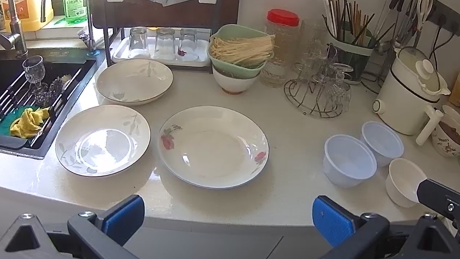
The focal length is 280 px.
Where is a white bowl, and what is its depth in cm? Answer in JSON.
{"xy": [405, 178], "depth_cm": 52.7}
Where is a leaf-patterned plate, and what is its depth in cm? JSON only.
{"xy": [102, 139], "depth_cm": 49.8}
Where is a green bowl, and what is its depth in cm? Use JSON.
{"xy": [236, 69], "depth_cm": 58.8}
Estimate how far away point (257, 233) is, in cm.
44.4
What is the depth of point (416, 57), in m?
0.619
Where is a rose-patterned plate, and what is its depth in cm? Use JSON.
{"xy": [213, 146], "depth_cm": 52.9}
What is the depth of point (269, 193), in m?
0.476
